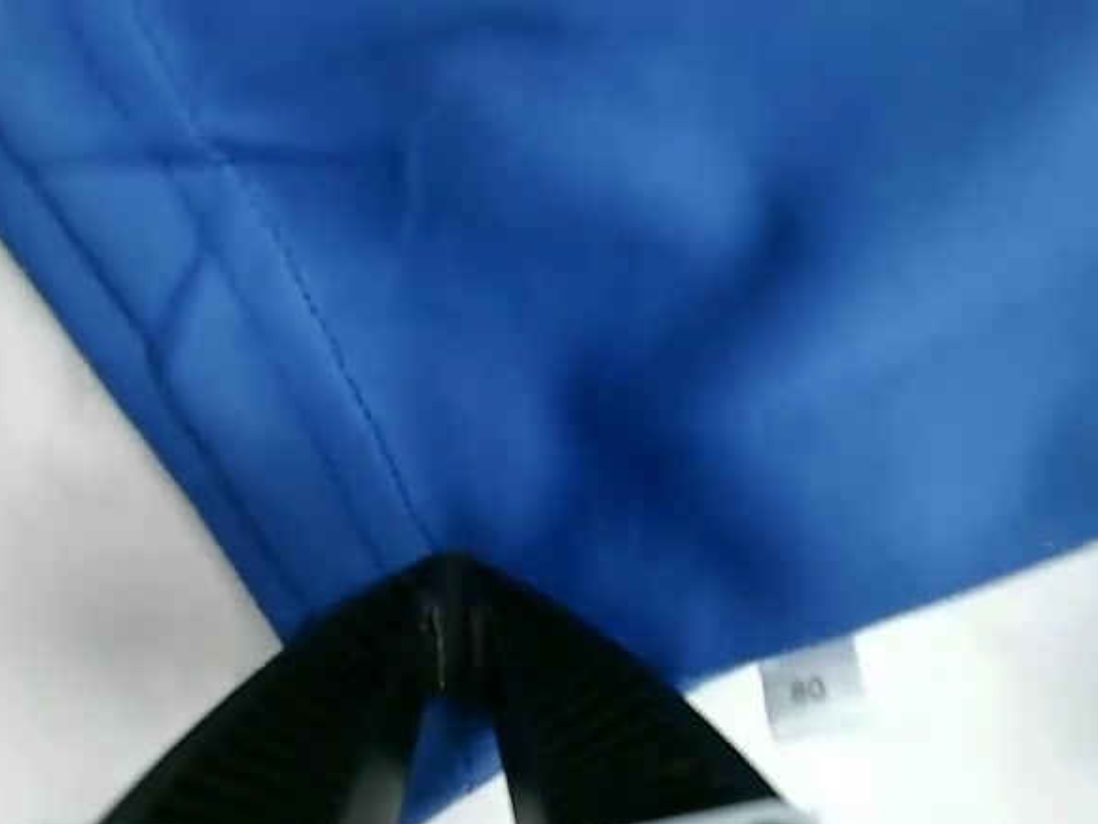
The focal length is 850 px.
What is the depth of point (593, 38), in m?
0.119
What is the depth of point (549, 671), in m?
0.105
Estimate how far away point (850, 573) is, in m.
0.133
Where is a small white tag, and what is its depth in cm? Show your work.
Pixel: (813, 686)
Endpoints: (765, 703), (860, 677)
Apparent size = sqrt((860 - 765)^2 + (703 - 677)^2) = 98 px
True size: about 1.6 cm
Distance = focal length * true size / apparent size = 850 * 1.6 / 98 = 13.9 cm
